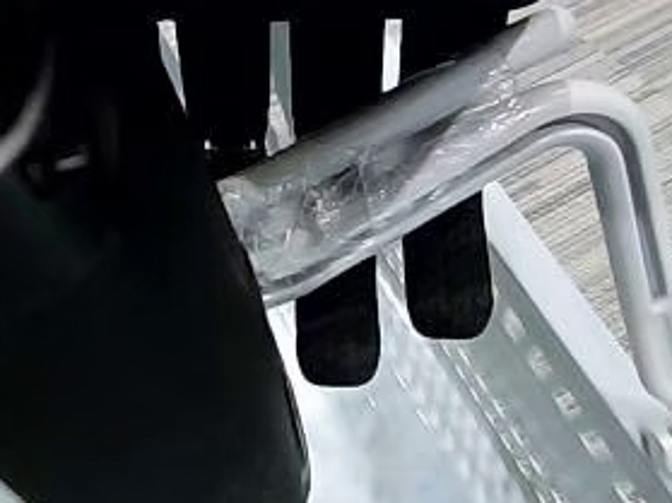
Between pixel (87, 333) and pixel (415, 263), which is at greater depth? Format: JSON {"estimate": "pixel (415, 263)"}
Looking at this photo, what's the depth of pixel (316, 357)? Measure in millimeters. No need to be exact. Format: JSON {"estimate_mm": 130}
Please report the distance between the lens and pixel (85, 160). Measure in millimeters. No need to be exact. Format: JSON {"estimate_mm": 59}
